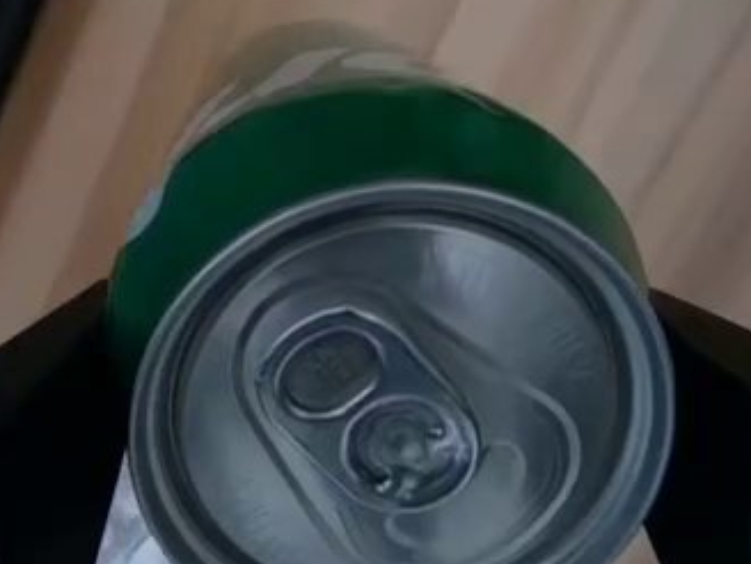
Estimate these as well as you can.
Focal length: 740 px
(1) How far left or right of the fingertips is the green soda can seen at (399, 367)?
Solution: That's 0.3 cm right.
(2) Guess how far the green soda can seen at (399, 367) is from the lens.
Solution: Estimated at 7.8 cm.
